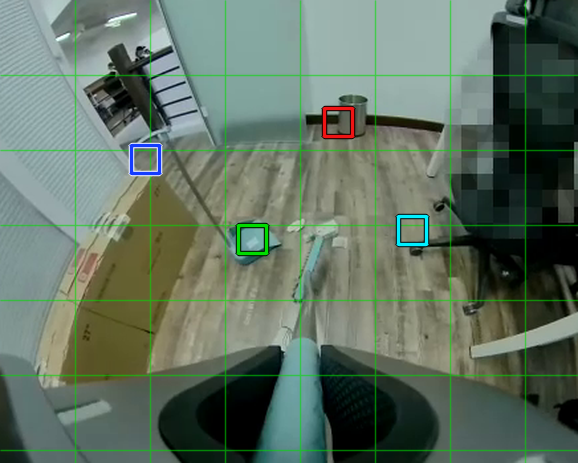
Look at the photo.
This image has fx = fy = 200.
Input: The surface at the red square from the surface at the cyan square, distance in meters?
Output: Roughly 1.17 m.
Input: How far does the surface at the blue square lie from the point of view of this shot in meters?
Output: The camera is 2.05 m from the surface at the blue square.
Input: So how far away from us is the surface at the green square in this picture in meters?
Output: 1.08 m or so.
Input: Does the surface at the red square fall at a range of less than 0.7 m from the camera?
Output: no
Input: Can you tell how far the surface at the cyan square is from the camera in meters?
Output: Approximately 0.98 m.
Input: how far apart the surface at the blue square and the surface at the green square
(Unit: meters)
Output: 2.00 m
